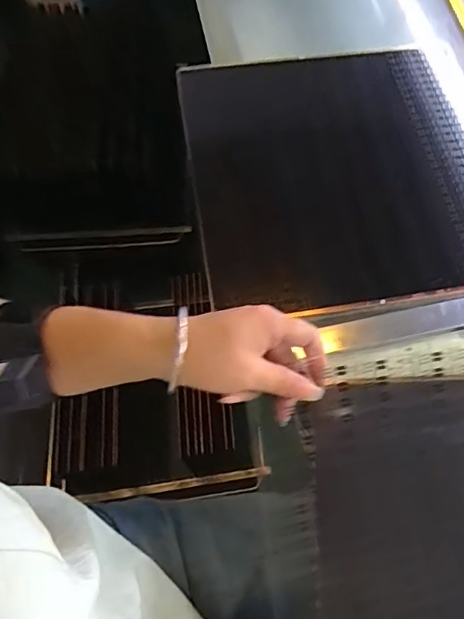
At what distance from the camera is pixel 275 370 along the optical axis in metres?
0.371

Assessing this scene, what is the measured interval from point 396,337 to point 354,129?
1.359 ft

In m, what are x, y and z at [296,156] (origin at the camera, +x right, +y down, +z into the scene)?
(0.113, -0.222, 0.810)

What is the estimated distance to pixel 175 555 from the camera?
0.454 m

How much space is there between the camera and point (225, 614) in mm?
464

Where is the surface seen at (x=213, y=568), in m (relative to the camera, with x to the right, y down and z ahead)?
(-0.015, 0.266, 0.486)

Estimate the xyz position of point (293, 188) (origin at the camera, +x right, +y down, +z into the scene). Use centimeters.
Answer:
(11.5, -18.6, 85.9)

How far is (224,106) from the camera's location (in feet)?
2.409

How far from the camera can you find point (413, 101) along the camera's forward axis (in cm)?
70.5

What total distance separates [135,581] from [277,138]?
619 mm

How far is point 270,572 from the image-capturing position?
470mm

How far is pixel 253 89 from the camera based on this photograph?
0.704 meters

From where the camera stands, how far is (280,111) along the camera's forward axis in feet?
2.421

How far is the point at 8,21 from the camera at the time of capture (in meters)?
1.236

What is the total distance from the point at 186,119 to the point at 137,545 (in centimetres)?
55.8

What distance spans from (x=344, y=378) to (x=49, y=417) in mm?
571
